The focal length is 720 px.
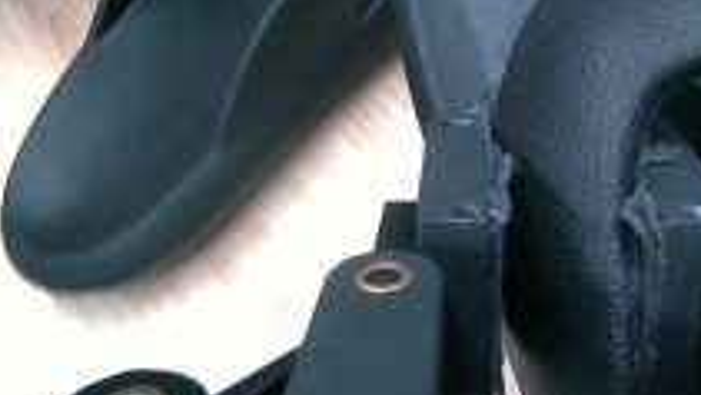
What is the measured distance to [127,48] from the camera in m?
0.258

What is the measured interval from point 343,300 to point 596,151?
0.035m

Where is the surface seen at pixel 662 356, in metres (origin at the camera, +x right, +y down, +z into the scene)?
(0.033, 0.017, 0.075)

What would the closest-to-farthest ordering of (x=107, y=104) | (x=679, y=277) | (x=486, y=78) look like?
(x=679, y=277) → (x=486, y=78) → (x=107, y=104)

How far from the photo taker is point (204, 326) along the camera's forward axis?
0.235m

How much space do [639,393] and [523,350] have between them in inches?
0.61

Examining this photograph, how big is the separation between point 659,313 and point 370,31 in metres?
0.163

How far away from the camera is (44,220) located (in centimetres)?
24.2

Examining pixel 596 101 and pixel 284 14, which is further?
pixel 284 14

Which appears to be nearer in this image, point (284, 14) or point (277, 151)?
point (284, 14)

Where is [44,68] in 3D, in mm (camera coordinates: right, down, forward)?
(-123, -54, 319)

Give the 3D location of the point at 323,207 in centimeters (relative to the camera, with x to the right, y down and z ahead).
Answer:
(-0.7, 0.3, 23.1)

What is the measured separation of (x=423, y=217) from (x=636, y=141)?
28mm

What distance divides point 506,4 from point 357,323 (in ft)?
0.312

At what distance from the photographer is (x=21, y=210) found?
9.76 inches

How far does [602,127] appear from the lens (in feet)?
0.270

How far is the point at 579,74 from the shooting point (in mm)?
86

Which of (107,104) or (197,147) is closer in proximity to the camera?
(197,147)

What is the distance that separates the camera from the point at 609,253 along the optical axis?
0.078 metres

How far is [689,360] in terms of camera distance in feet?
0.243

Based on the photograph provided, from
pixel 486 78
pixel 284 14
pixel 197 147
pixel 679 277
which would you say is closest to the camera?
pixel 679 277

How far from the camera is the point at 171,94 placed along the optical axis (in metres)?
0.240

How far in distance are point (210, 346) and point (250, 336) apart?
0.045 ft
